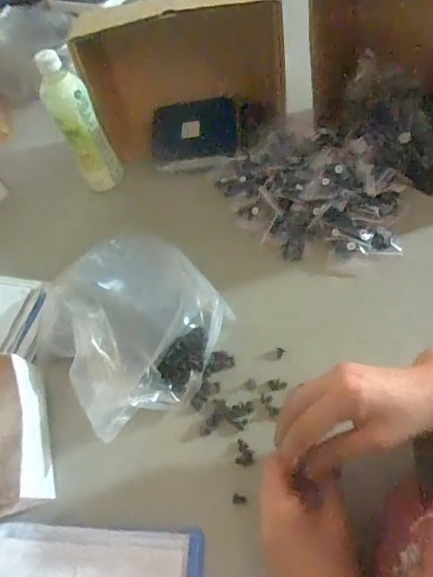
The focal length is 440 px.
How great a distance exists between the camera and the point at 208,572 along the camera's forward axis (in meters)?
0.40

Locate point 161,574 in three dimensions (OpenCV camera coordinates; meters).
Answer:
(-0.050, 0.262, 0.400)

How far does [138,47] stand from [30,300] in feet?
1.37

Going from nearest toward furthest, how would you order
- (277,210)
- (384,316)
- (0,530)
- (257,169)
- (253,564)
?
(253,564), (0,530), (384,316), (277,210), (257,169)

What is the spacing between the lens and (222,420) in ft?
1.57

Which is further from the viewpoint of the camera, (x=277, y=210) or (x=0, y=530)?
(x=277, y=210)

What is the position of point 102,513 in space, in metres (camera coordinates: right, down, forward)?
(-0.117, 0.231, 0.449)

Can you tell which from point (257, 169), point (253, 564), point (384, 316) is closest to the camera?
point (253, 564)

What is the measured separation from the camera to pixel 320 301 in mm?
538

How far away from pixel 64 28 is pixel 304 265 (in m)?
0.77

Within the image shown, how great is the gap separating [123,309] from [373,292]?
0.30 meters

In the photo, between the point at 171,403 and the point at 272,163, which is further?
the point at 272,163

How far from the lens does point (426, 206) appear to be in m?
0.58

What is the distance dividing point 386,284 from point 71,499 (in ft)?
1.43

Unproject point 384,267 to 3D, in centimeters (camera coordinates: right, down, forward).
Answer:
(21.4, -2.7, 55.8)

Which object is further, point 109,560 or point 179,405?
point 179,405

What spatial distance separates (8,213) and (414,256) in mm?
654

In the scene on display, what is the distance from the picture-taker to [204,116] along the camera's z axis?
731 mm

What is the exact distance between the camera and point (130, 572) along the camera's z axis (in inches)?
15.86

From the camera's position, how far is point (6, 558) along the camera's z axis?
1.374ft

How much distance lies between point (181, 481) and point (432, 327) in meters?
0.33

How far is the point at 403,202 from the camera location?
590 mm

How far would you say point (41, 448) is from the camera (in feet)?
1.51
